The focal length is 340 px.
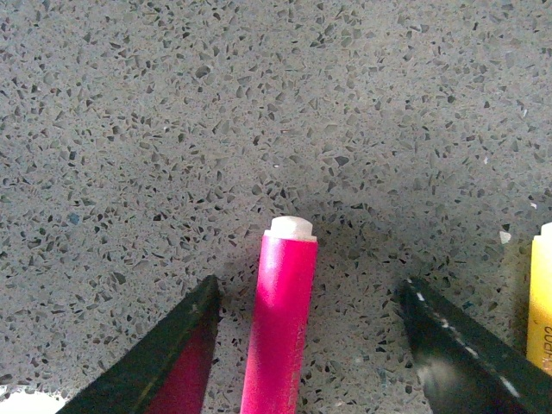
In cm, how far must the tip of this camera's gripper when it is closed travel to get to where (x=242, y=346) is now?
2.5

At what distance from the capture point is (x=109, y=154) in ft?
0.347

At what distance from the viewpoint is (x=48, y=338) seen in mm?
104

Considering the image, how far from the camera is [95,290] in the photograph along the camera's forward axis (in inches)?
4.09

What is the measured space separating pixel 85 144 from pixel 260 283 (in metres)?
0.069

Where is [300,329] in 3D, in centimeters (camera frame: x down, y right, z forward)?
(3.1, 0.6, 9.1)

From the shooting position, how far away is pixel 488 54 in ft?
0.329

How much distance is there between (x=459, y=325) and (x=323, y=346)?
0.038 m

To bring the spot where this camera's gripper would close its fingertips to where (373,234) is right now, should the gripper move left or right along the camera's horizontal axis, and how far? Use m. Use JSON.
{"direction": "right", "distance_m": 0.020}

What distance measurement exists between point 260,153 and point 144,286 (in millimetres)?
53

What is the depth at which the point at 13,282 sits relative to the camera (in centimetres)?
10.6

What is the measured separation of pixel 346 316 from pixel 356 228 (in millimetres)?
25

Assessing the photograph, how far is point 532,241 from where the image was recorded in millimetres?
97

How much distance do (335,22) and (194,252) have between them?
8.1 cm

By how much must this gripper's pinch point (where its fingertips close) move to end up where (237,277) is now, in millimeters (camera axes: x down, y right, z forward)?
(-3, -19, 1)

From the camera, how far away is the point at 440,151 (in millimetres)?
100

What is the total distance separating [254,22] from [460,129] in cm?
6.9

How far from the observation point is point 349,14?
10.3 centimetres

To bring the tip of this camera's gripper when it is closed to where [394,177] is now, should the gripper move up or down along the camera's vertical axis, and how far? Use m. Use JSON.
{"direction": "up", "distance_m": 0.032}

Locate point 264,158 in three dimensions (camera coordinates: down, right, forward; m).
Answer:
(-0.016, -0.004, 0.102)

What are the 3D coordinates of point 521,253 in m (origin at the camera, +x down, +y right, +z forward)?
(0.012, 0.070, 0.097)

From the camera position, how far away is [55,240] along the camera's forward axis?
0.346 feet
